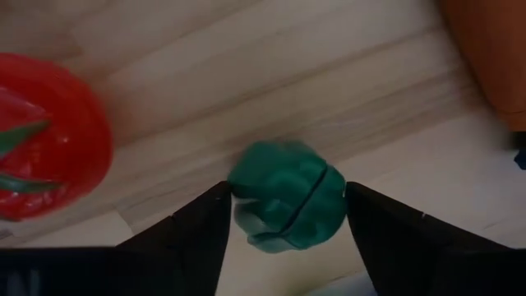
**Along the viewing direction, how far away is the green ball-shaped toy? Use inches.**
4 inches

